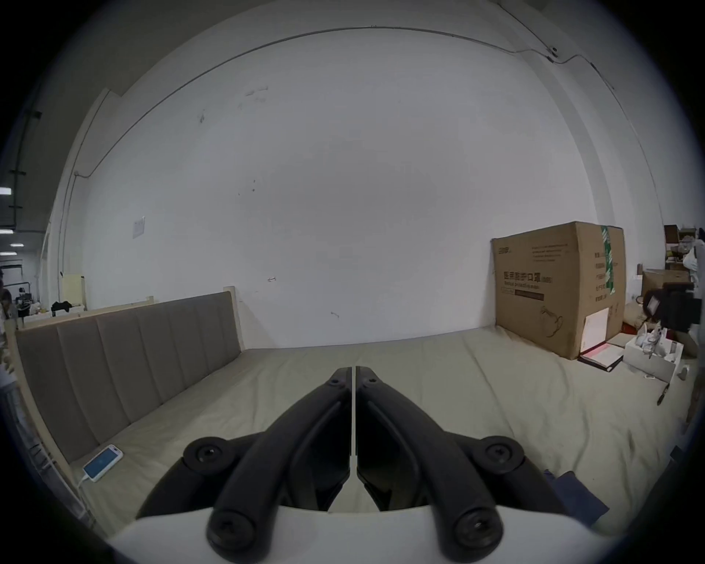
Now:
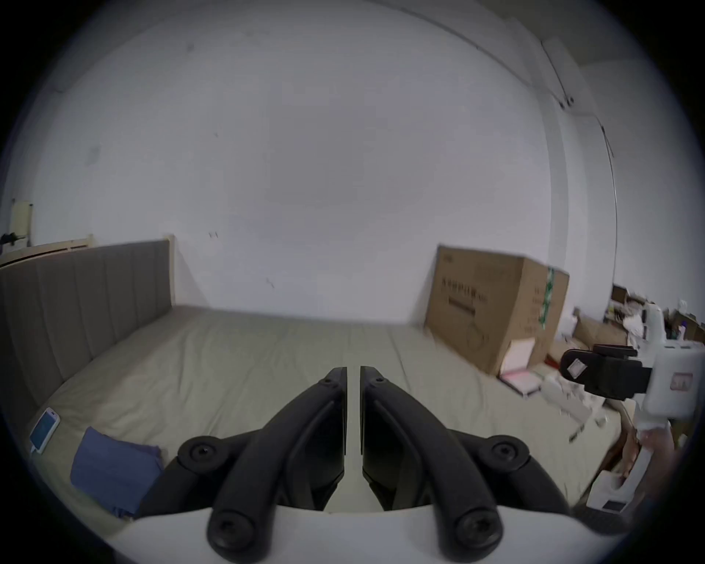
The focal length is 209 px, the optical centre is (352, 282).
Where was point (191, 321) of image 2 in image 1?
[263, 361]
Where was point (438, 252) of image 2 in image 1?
[493, 247]
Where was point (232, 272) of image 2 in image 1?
[295, 310]
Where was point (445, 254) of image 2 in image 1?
[500, 246]
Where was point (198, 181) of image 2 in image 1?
[245, 233]
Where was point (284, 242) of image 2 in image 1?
[340, 272]
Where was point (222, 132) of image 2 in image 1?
[255, 184]
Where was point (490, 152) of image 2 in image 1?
[507, 131]
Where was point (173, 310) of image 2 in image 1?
[242, 354]
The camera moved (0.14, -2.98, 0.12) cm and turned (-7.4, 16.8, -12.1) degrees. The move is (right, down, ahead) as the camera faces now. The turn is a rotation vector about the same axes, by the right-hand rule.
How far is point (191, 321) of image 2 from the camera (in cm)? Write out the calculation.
In image 1: (263, 361)
Lens distortion: too large to triangulate
Estimated depth ≈ 77.4 cm
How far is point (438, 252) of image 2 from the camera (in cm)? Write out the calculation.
In image 1: (493, 247)
Lens distortion: too large to triangulate
Estimated depth ≈ 118.6 cm
